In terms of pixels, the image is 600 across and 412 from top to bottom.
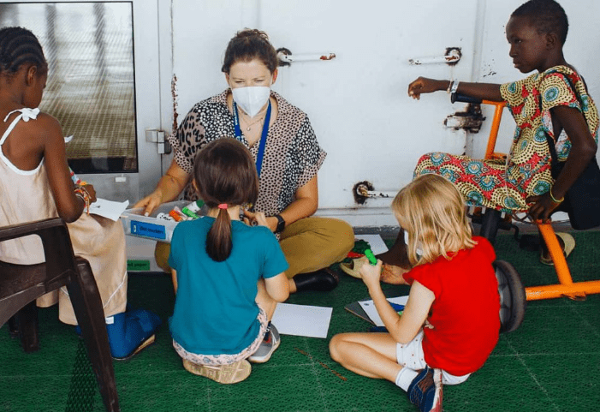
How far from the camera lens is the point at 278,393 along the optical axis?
2025 millimetres

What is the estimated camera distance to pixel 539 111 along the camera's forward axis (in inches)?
99.9

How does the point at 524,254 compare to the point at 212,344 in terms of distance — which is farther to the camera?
the point at 524,254

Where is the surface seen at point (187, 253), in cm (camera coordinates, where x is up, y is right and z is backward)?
(-15, -35, -195)

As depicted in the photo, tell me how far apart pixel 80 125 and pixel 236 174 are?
1.55 m

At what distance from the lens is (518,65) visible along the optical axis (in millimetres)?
2572

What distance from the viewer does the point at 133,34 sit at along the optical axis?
9.83ft

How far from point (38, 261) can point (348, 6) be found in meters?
1.91

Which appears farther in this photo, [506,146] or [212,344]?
[506,146]

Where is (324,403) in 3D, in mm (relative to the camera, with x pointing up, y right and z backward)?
(-623, 78, -1984)

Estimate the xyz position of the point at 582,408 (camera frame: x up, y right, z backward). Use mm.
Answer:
(-636, 889, -1982)

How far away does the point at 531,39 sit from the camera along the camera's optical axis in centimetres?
249

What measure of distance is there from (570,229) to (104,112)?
2592 millimetres

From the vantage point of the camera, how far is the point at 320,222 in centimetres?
271

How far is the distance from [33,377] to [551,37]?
226 centimetres

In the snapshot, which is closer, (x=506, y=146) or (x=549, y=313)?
(x=549, y=313)

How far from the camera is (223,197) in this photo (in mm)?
1887

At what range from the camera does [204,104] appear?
2.65 m

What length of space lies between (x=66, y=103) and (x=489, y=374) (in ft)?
7.45

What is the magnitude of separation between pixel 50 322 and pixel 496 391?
165 centimetres

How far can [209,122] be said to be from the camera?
103 inches

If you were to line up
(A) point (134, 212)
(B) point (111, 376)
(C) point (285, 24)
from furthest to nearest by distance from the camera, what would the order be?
(C) point (285, 24) → (A) point (134, 212) → (B) point (111, 376)

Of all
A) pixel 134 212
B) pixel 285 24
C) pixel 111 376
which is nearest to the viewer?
pixel 111 376
